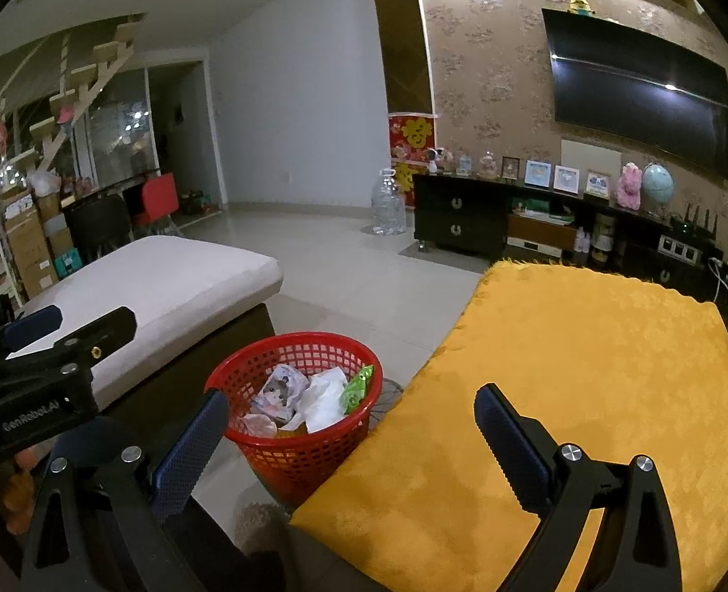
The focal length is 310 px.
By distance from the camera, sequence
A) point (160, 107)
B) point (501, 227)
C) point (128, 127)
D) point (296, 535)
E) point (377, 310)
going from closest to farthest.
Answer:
point (296, 535)
point (377, 310)
point (501, 227)
point (128, 127)
point (160, 107)

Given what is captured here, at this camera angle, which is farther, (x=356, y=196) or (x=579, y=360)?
(x=356, y=196)

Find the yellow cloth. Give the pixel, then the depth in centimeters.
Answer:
(578, 367), 31.8 centimeters

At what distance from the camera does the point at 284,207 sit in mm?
2895

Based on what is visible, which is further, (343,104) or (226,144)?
(226,144)

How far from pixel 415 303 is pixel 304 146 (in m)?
1.930

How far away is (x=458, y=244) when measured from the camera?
5.010ft

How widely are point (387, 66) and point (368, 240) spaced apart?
1.234 metres

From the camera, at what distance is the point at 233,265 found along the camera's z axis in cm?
60.4

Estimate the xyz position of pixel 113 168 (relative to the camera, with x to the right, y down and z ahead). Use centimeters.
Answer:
(-271.2, -143.2, 228.1)

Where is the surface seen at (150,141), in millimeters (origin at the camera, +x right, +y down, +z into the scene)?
(-2381, -1780, 2503)

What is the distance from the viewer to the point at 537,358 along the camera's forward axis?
0.344 m

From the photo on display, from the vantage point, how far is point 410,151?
1.865m

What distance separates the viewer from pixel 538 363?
335 mm

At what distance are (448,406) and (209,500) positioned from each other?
60.8 cm

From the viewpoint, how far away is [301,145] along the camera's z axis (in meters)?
2.421

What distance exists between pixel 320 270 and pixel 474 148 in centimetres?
119.5

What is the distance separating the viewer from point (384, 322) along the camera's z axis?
1.134 metres
